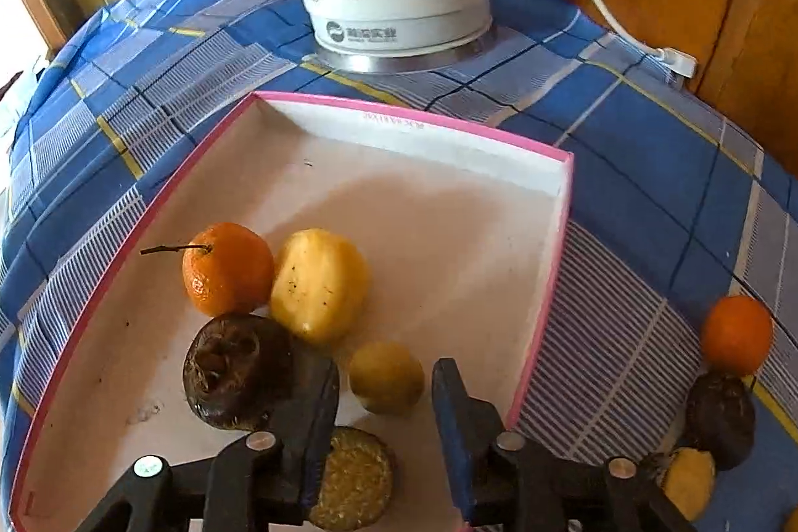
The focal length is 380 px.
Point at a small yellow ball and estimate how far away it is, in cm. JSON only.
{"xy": [386, 377], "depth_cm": 12.5}
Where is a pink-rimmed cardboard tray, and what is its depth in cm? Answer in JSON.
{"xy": [537, 323], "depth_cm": 12.1}
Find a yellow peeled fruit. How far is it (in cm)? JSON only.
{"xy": [319, 285], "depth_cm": 13.8}
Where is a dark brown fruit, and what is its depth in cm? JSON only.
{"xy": [237, 371], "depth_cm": 12.5}
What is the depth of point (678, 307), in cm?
14.6
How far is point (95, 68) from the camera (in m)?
0.421
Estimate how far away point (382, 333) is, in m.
0.154
